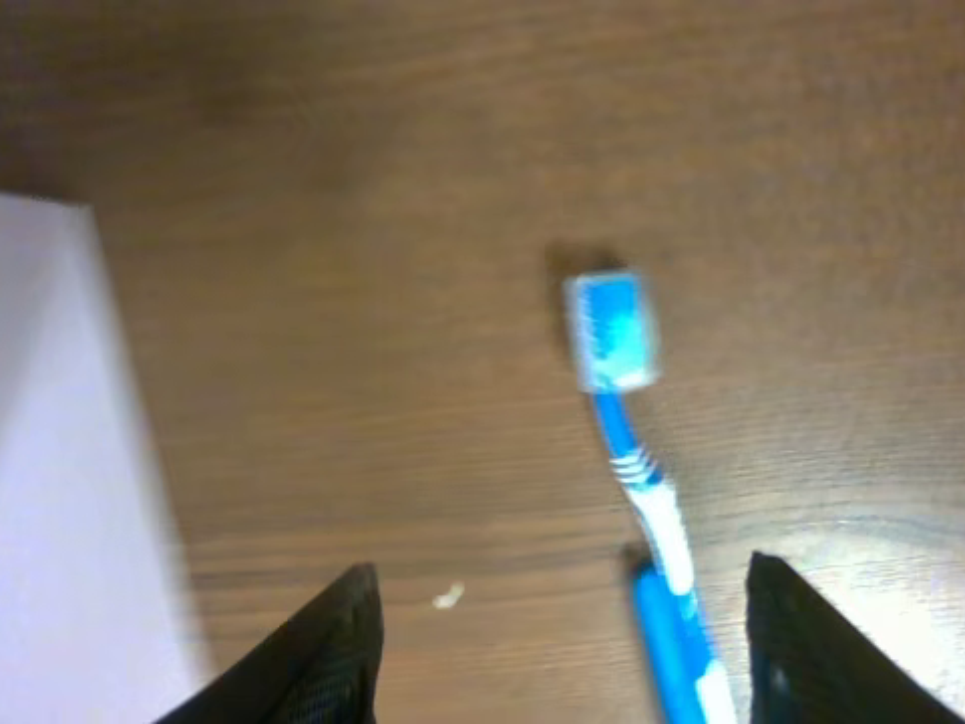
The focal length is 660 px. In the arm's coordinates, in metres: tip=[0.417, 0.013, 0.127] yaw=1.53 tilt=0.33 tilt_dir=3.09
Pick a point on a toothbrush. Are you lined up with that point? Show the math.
Toothbrush: at (614, 332)
Spot straight below the gripper: (538, 426)
Error right in the picture ≈ 0.023 m
Error up in the picture ≈ 0.032 m
Picture right, in the arm's axes = (cos(yaw), sin(yaw)) = (cos(1.53), sin(1.53)) = (0.041, 0.999)
Picture up, in the arm's axes = (-sin(yaw), cos(yaw)) = (-0.999, 0.041)
Move = error right × picture right + error up × picture up = 0.023 × (0.041, 0.999) + 0.032 × (-0.999, 0.041) = (-0.031, 0.024) m
New position = tip + move = (0.417, 0.013) + (-0.031, 0.024) = (0.386, 0.037) m
Length of the move = √((-0.031)² + 0.024²) = 0.039 m
Lined up (within 0.02 m)? 0.039 ≥ 0.02, so no
